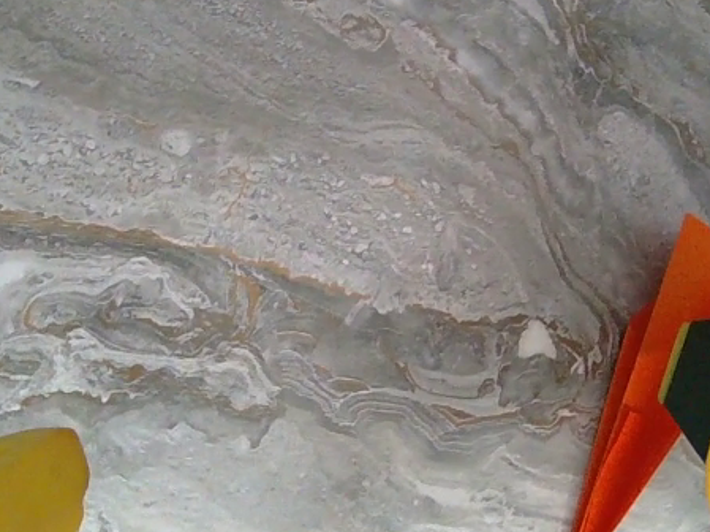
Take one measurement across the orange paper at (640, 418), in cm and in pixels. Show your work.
Physical span ≈ 3.8 cm
Edges: (605, 400), (677, 438)
Span in the image = √((677 − 605)² + (438 − 400)²) = 81 px
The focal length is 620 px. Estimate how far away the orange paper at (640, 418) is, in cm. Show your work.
Distance from the camera = focal length × physical span ÷ span in the image = 620 × 3.8 ÷ 81 = 29.1 cm
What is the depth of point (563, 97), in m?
0.310
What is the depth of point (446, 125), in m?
0.280
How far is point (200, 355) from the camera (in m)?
0.226
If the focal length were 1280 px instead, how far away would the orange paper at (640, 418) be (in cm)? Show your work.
Distance from the camera = focal length × physical span ÷ span in the image = 1280 × 3.8 ÷ 81 = 60.0 cm
